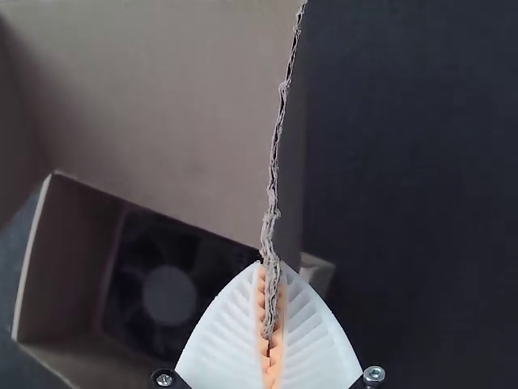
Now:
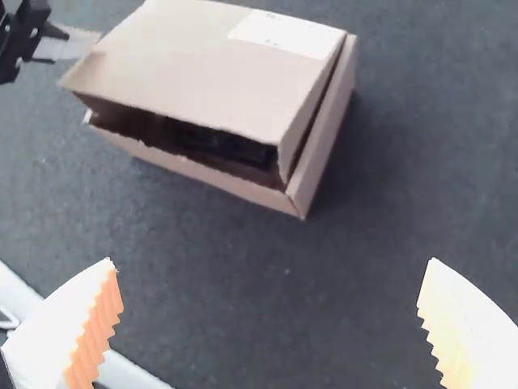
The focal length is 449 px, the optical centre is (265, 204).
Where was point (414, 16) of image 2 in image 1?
[422, 138]
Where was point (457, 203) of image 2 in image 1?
out of view
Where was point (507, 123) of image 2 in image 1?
out of view
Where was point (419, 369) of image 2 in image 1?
out of view
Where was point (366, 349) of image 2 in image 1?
out of view
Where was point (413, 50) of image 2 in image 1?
[419, 201]
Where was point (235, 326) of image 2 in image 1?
out of view
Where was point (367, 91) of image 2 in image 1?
[350, 277]
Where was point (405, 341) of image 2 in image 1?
out of view
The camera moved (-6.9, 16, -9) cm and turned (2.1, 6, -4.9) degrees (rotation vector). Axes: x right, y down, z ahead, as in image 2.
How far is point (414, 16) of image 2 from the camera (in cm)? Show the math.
In image 1: (422, 138)
Lens distortion: too large to triangulate
Depth by eye ≈ 38.1 cm
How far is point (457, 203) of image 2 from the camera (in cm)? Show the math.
In image 1: out of view, so can't triangulate
Depth by eye ≈ 34.2 cm
